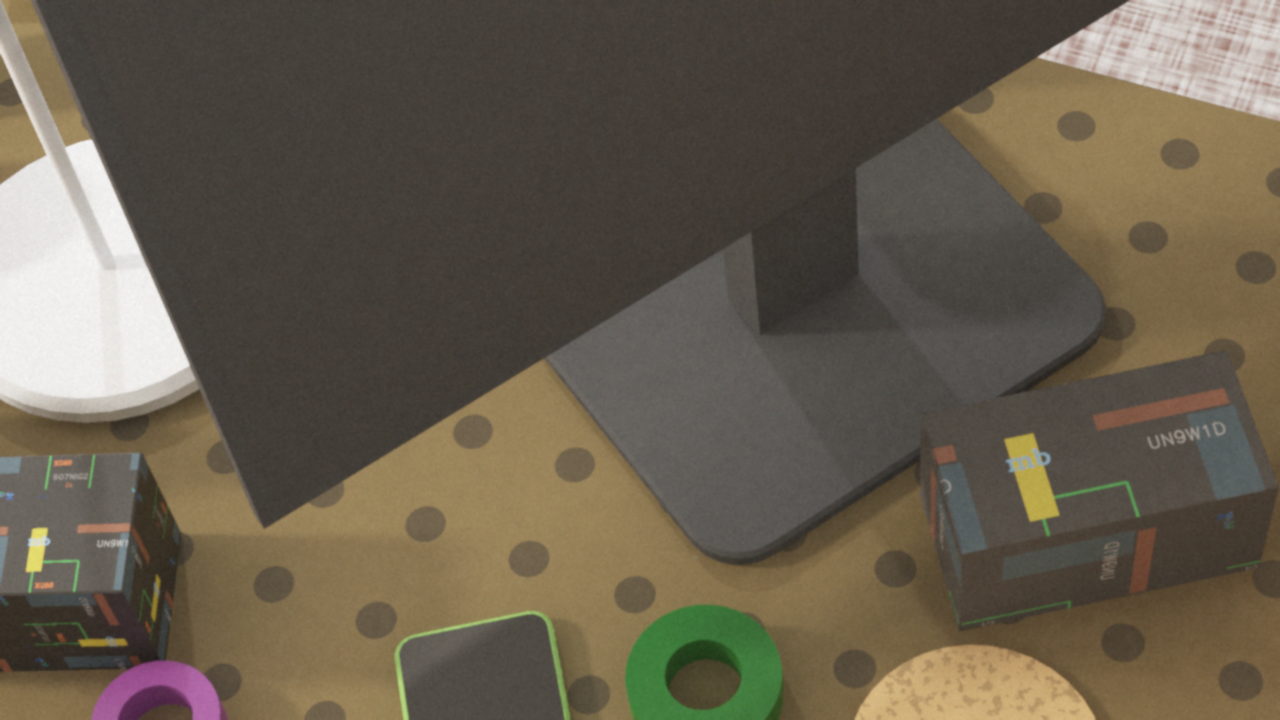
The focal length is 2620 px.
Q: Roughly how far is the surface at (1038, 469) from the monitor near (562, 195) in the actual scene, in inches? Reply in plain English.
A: Just about 9.0 in.
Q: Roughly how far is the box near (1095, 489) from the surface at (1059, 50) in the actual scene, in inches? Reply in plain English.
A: Just about 40.8 in.
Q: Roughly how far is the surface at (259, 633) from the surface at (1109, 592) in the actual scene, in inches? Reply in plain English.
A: Just about 14.2 in.
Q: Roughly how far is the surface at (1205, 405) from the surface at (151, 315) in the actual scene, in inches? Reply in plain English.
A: Just about 18.7 in.
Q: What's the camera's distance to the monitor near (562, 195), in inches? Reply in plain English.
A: Its depth is about 38.8 in.
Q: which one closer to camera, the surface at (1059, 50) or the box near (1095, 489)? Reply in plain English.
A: The box near (1095, 489) is nearer the lens.
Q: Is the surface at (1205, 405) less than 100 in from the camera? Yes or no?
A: Yes
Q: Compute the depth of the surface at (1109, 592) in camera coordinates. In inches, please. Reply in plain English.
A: Around 43.1 in.
